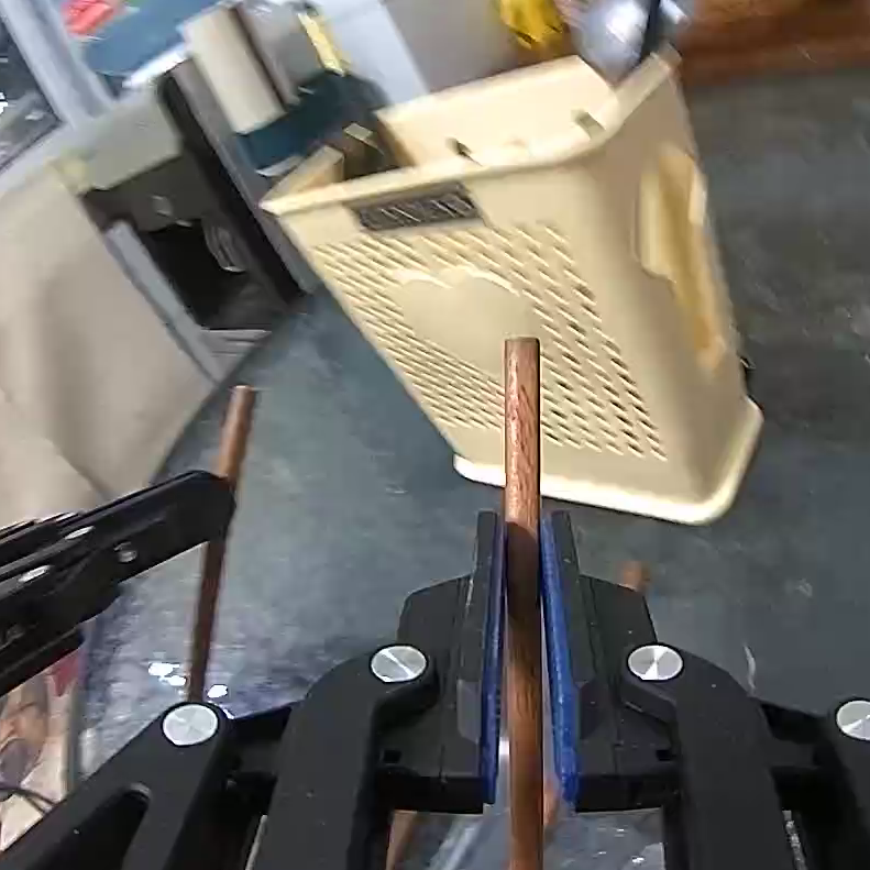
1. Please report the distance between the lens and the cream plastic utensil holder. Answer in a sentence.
The camera is separated from the cream plastic utensil holder by 166 mm.
